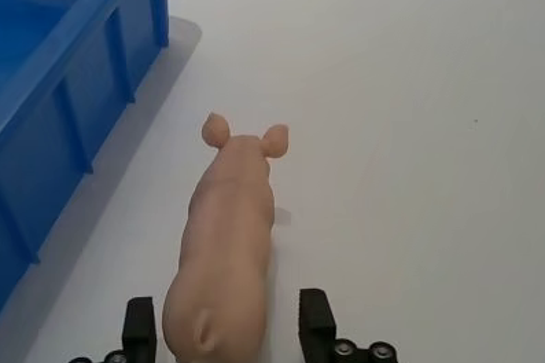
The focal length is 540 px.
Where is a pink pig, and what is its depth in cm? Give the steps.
Location: (228, 259)
Endpoints: (180, 255), (270, 267)
Size in pixels = sqrt((270 - 180)^2 + (267 - 255)^2) = 91 px
True size: about 2.7 cm
Depth = focal length * true size / size in pixels = 540 * 2.7 / 91 = 16.0 cm
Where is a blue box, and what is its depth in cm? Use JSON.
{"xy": [105, 52], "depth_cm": 22.2}
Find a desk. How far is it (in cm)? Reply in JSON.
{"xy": [460, 120], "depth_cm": 26.1}
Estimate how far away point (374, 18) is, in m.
0.315
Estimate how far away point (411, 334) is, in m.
0.192
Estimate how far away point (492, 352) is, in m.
0.187
